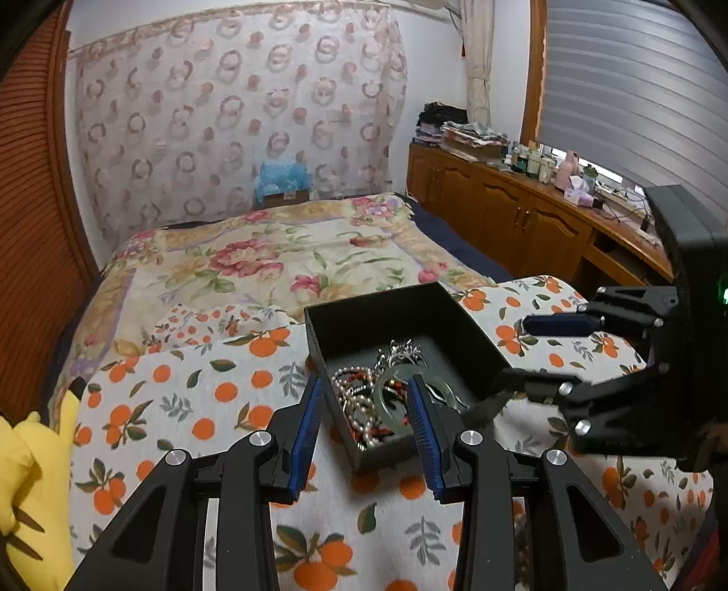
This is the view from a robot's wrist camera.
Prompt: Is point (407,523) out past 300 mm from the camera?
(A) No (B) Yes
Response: (A)

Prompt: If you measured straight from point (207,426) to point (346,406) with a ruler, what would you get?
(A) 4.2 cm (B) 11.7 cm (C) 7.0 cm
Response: (B)

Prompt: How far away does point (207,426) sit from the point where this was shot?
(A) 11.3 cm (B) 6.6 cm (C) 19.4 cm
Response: (C)

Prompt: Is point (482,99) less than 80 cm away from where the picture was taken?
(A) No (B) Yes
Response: (A)

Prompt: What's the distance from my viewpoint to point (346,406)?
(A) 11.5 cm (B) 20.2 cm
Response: (B)

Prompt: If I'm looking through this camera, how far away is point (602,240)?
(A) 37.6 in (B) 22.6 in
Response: (A)

